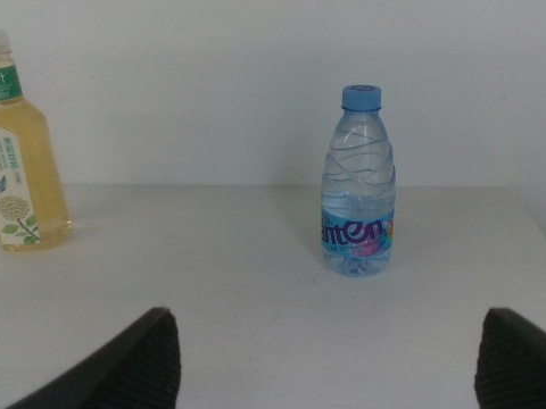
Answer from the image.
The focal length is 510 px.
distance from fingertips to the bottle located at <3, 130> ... 17 inches
